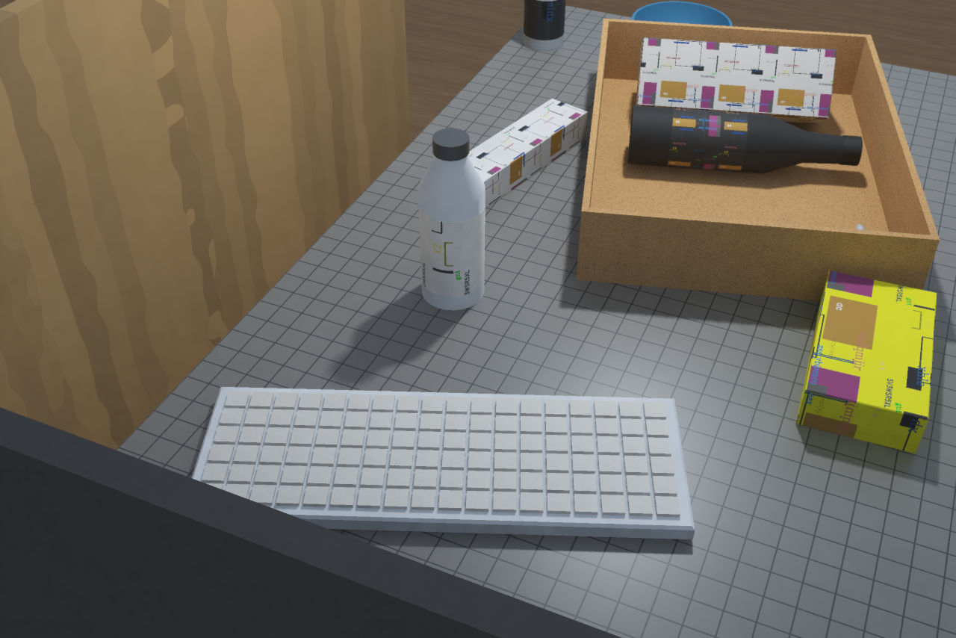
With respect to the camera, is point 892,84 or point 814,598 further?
point 892,84

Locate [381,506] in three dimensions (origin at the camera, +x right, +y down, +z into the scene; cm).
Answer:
(-6.8, 13.2, 74.2)

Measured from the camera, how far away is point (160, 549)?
50.5 centimetres

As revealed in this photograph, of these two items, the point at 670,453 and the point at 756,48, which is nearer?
the point at 670,453

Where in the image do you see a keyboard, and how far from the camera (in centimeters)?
[453, 461], 77.1 centimeters

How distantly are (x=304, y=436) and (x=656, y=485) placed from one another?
0.858 ft

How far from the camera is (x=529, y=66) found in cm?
129.1

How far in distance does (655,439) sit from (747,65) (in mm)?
512

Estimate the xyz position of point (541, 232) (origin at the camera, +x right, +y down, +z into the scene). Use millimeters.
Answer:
(62, -83, 1022)

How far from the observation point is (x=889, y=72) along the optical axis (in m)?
1.282

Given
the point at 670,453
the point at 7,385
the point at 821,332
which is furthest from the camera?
the point at 7,385

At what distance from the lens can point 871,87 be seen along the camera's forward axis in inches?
44.81

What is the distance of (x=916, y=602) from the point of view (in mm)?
699

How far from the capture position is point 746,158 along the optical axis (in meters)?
1.066

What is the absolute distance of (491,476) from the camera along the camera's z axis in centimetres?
76.4

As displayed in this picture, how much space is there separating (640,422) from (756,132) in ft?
1.315

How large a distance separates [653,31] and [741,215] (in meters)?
0.294

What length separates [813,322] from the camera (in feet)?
3.018
